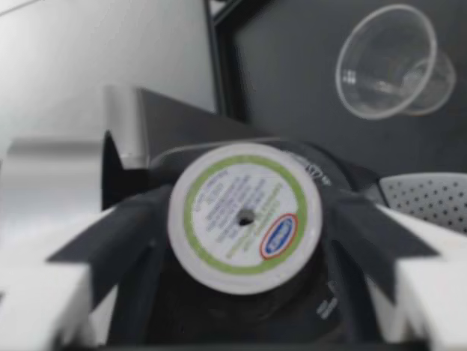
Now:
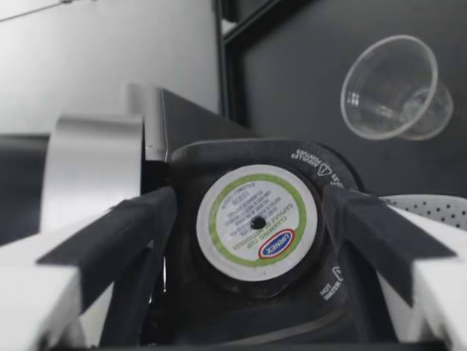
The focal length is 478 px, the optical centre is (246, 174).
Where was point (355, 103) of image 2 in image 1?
[352, 81]
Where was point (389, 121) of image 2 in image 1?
[389, 97]
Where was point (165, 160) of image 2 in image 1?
[147, 166]
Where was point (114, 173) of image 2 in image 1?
[75, 202]
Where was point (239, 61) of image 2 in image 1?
[230, 43]
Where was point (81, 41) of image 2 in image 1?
[64, 37]
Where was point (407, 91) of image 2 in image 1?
[406, 64]
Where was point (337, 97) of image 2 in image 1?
[331, 76]
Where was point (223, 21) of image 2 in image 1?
[211, 1]
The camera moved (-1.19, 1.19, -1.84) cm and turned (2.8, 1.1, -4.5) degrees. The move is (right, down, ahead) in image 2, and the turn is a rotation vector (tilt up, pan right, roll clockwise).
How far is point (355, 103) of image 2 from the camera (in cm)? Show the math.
In image 1: (352, 81)
Lens distortion: small
With the camera's turn undone = (352, 81) rotated by (-2.8, -1.1, 4.5) degrees = (348, 113)
Parallax in y = 113 - 103 = 10 px
Pixels from centre = 113 - 174 = -61 px
Depth = (focal length * move down - pixels from centre * move ahead) / parallax = (478 * 1.19 - (-61) * (-1.84)) / 10 = (568.82 - 112.24) / 10 = 456.58 / 10 = 45.7 cm
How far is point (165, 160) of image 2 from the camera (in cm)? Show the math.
In image 1: (147, 166)
Lens distortion: small
With the camera's turn undone = (147, 166) rotated by (-2.8, -1.1, 4.5) degrees = (137, 181)
Parallax in x = 137 - 165 = -28 px
Pixels from centre = 137 - 246 = -109 px
Depth = (focal length * move right - pixels from centre * move ahead) / parallax = (478 * (-1.19) - (-109) * (-1.84)) / (-28) = (-568.82 - 200.56) / (-28) = -769.38 / (-28) = 27.5 cm
